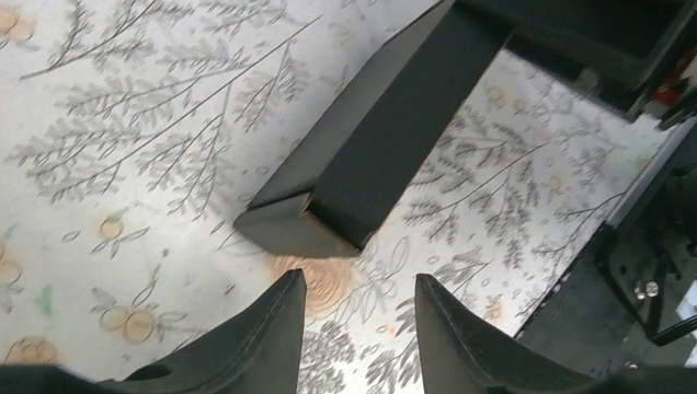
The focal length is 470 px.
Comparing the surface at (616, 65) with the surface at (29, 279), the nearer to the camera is the surface at (616, 65).
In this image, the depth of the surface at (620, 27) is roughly 15.3cm.
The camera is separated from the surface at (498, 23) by 17.9cm.
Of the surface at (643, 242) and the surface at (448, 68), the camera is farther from the surface at (643, 242).
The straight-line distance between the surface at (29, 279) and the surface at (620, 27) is 23.1cm.
